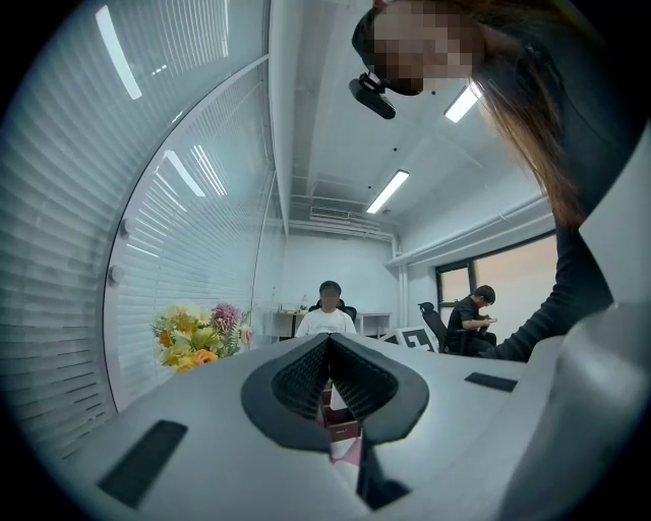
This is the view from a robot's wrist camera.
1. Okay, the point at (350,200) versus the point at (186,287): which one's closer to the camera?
the point at (186,287)
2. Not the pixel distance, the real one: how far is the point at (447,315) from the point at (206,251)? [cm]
403 centimetres
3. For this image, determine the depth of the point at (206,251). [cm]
53 centimetres
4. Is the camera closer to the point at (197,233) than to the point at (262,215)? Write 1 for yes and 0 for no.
1
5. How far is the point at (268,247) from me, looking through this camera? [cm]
169 centimetres
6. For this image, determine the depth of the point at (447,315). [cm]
275 centimetres
